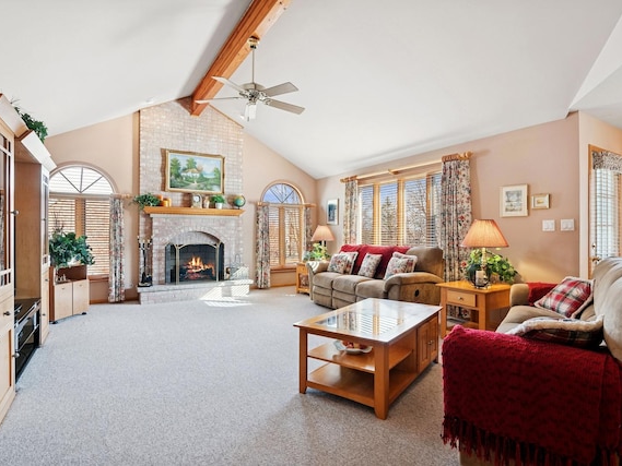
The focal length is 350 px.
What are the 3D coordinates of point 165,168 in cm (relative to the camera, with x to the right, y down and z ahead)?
(-271, -120, 656)

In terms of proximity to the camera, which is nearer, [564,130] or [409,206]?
[564,130]

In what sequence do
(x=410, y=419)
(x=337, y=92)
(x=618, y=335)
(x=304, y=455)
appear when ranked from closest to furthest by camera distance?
(x=618, y=335), (x=304, y=455), (x=410, y=419), (x=337, y=92)

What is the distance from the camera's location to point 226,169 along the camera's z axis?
7.15 meters

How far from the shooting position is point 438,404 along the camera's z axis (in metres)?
2.48

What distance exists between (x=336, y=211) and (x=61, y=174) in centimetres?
498

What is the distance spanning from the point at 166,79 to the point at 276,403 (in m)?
4.87

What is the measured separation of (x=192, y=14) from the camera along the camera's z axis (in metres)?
3.69

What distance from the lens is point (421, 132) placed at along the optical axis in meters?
5.11

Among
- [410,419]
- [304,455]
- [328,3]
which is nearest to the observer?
[304,455]

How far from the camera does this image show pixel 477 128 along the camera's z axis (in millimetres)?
4592

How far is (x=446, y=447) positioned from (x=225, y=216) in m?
5.83

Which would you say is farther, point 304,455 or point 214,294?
point 214,294

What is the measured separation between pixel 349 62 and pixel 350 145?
2035 mm

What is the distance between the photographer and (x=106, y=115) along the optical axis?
19.1ft

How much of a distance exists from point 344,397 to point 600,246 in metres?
3.69

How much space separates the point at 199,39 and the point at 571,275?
514 cm

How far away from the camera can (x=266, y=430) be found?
2167 mm

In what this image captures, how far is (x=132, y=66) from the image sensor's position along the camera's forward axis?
14.3ft

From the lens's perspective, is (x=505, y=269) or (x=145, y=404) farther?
(x=505, y=269)

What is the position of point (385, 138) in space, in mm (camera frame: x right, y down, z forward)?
(1207, -1538, 5605)

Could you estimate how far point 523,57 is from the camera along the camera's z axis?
11.0ft

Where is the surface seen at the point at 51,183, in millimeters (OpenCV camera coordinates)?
(-4235, -805, 5804)
